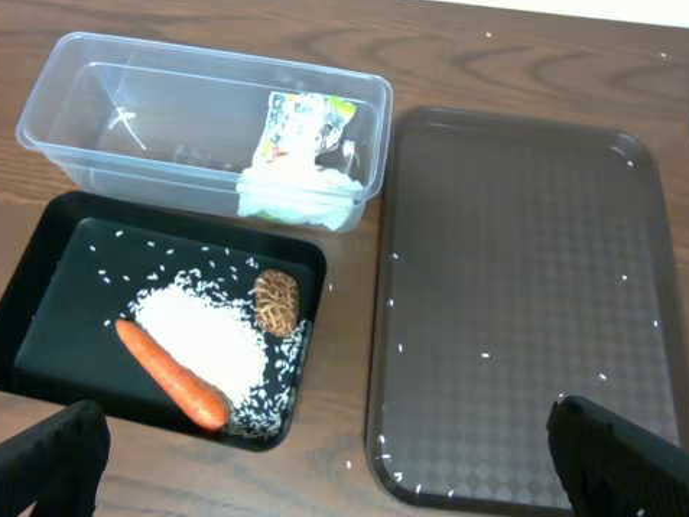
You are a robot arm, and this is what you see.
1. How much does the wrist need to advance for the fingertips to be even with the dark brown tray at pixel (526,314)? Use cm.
31.7 cm.
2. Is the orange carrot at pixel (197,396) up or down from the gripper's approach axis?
Down.
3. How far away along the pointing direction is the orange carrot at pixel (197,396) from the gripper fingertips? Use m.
0.229 m.
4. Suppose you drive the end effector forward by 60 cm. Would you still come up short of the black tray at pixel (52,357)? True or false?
False.
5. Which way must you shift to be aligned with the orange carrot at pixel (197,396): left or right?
Left.
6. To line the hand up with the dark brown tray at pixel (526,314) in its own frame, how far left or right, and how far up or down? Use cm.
Right 19.3 cm / down 17.9 cm.
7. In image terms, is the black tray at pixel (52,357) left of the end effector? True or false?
True.
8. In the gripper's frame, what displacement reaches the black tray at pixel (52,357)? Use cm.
Left 25.0 cm / down 19.4 cm / forward 26.6 cm.
